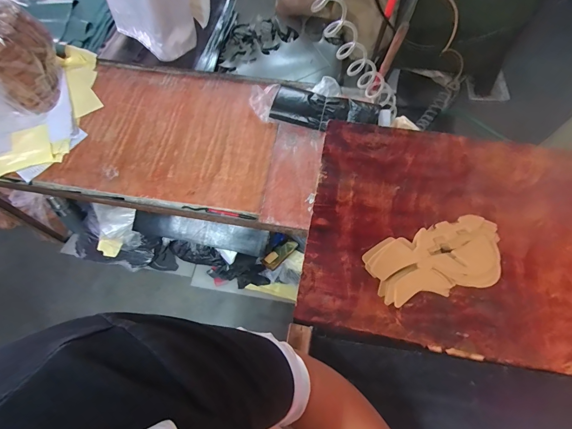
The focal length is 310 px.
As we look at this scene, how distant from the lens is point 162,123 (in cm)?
94.0

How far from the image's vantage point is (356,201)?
1.950 ft

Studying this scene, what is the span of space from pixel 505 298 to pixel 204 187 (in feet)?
2.263

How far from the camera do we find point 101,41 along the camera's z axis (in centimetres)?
178.1

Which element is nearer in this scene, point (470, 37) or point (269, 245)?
point (269, 245)

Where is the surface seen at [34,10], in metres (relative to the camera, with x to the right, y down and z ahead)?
(-1.282, -1.035, 1.543)

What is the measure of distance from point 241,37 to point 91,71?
1.018 meters

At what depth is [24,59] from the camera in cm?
82.8

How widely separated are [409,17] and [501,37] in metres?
0.426

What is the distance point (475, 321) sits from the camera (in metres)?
0.500

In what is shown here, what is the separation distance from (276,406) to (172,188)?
2.172 ft

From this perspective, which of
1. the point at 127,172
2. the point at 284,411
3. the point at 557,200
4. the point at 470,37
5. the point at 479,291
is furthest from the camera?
the point at 470,37

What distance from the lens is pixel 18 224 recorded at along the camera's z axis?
4.736 feet

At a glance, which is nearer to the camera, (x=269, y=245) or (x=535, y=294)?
(x=535, y=294)

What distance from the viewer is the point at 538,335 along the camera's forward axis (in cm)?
49.0

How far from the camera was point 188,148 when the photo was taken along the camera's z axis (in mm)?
895

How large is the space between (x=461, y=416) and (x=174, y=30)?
77.4 centimetres

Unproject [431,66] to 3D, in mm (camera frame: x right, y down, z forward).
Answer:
(789, -806, 1773)

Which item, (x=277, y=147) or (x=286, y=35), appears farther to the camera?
(x=286, y=35)

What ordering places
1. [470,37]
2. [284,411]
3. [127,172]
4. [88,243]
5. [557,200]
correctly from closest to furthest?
[284,411]
[557,200]
[127,172]
[88,243]
[470,37]

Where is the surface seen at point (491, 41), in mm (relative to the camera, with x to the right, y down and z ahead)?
(968, -816, 1557)

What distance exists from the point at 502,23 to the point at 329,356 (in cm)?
170.7

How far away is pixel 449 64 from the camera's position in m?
1.714
